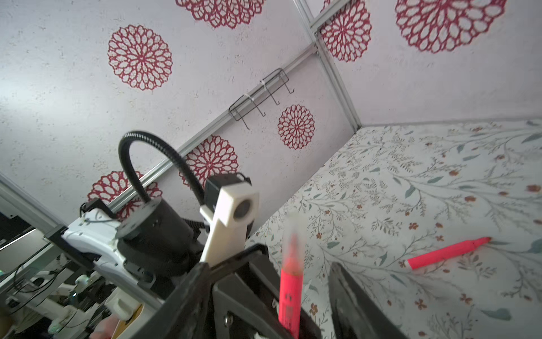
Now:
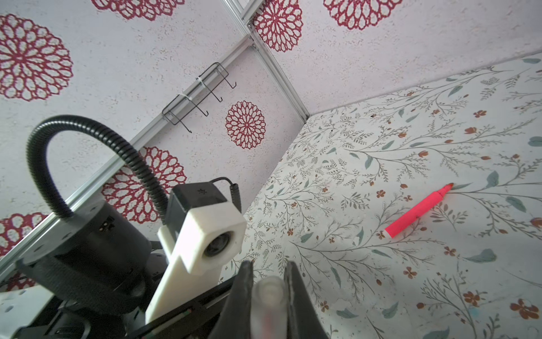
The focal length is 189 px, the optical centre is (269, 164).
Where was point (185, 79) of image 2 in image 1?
[251, 81]
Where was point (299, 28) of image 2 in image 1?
[366, 42]
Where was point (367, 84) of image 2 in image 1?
[431, 107]
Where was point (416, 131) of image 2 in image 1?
[470, 173]
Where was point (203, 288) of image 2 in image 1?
moved
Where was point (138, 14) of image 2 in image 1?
[223, 23]
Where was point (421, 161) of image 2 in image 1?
[466, 206]
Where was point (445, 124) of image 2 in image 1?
[506, 173]
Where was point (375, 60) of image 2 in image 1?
[444, 86]
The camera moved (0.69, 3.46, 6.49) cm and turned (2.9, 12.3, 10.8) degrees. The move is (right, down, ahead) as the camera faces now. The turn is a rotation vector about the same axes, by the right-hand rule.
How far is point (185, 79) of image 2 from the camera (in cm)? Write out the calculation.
In image 1: (251, 81)
Lens distortion: small
Without the rotation = (251, 81) rotated by (-2.9, -12.3, -10.8) degrees = (194, 97)
Shift in y = 97 - 79 = 18 px
Pixels from centre = 97 - 164 = -67 px
Depth = (focal length * move down - pixels from centre * move ahead) / shift = (189 * 3.46 - (-67) * 6.49) / 18 = (653.94 - (-434.83)) / 18 = 1088.77 / 18 = 60.5 cm
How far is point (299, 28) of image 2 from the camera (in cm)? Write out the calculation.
In image 1: (366, 42)
Lens distortion: small, but non-square pixels can throw off triangulation
Estimated depth ≈ 61.0 cm
